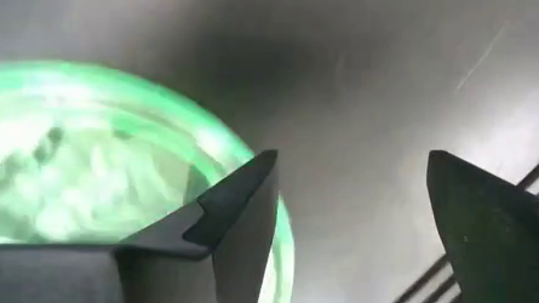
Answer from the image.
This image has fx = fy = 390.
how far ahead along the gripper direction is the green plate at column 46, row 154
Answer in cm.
3.1
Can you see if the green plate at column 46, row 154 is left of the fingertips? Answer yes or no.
Yes
